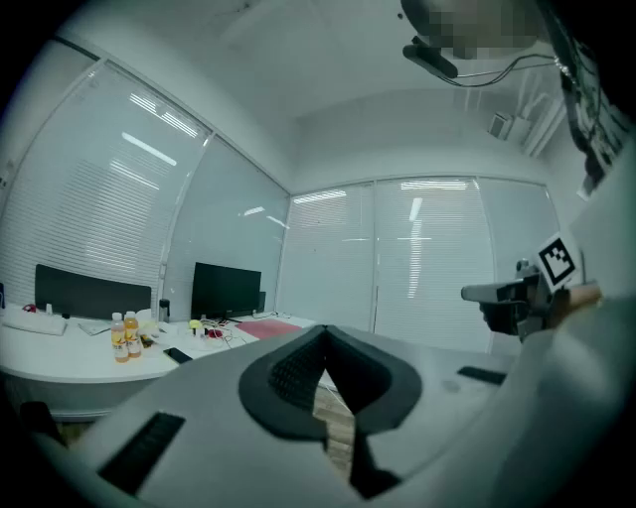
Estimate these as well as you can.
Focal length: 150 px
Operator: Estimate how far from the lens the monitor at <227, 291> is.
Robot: Estimated at 1.085 metres.
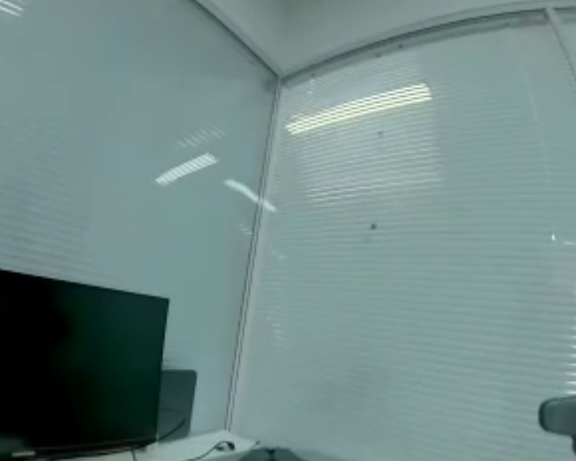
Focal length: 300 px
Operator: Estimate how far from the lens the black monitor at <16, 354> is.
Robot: Estimated at 0.396 metres.
